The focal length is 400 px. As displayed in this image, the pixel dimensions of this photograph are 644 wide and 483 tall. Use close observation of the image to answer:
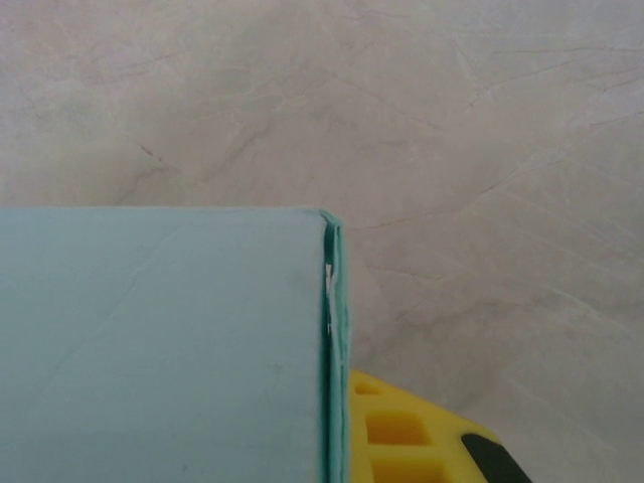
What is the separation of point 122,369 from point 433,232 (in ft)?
0.386

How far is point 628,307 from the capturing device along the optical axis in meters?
0.126

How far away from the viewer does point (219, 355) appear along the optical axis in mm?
65

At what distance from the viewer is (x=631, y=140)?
0.139m

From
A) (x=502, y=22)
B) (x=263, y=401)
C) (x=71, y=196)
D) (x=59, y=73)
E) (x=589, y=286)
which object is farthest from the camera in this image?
(x=59, y=73)

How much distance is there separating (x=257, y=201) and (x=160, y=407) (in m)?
0.125

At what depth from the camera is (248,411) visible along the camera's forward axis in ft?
0.198

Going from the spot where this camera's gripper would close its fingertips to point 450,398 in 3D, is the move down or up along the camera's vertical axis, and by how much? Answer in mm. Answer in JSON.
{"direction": "down", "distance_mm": 18}

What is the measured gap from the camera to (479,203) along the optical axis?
14.8 cm

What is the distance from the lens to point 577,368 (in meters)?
0.126

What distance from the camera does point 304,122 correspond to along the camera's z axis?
0.594 feet

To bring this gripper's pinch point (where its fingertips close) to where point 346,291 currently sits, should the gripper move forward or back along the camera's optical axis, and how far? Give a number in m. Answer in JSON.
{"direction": "forward", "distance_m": 0.057}

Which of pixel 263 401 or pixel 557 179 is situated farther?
pixel 557 179

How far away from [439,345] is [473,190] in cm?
6.0

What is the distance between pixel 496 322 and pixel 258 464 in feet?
0.346

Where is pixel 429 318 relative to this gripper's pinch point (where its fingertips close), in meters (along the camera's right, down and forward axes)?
(0.039, -0.008, 0.050)

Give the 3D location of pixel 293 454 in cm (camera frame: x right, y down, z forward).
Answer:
(-0.4, 3.1, 5.8)

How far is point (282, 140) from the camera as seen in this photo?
0.597ft

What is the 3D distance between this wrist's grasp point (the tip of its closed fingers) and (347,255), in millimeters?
71

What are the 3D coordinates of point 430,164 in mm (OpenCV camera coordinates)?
(45, -31, 158)

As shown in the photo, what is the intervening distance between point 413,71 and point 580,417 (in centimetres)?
14.4

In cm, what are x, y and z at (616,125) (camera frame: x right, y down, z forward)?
(10.8, -4.3, 14.2)

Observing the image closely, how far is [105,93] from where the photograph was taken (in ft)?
0.744

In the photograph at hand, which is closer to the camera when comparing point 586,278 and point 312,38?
point 586,278

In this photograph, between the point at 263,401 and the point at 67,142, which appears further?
the point at 67,142

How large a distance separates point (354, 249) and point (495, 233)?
0.172 ft

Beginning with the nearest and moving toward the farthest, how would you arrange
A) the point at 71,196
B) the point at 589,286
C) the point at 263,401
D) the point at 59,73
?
1. the point at 263,401
2. the point at 589,286
3. the point at 71,196
4. the point at 59,73
